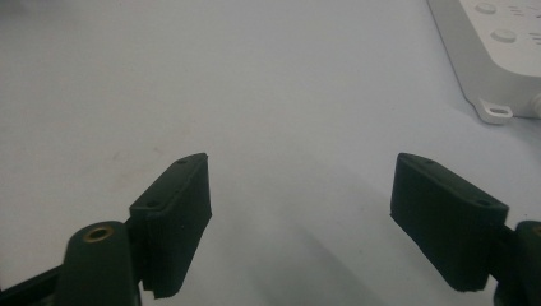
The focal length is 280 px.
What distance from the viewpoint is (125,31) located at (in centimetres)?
25.2

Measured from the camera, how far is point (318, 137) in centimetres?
17.2

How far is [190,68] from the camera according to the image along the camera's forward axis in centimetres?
21.6

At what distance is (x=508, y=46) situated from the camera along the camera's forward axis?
18.2cm

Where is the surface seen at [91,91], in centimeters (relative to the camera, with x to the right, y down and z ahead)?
(-12.8, -4.4, 19.8)

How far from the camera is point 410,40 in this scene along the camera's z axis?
24.1 cm

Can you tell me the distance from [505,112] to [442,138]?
47 mm

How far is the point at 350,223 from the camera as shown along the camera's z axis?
136mm

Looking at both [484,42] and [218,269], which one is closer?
[218,269]

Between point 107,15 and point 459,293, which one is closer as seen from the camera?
point 459,293

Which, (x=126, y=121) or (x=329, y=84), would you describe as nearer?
(x=126, y=121)

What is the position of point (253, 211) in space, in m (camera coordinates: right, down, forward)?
(-0.008, 0.029, 0.140)

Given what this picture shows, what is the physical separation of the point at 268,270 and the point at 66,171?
12.4cm

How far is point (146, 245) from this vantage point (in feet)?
0.212

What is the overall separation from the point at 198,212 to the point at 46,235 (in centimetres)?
9.7

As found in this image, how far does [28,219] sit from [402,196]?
0.169m

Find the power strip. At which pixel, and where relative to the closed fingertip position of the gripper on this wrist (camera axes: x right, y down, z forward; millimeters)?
(490, 51), offset (134, -72, 66)

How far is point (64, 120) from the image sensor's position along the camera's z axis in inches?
7.05
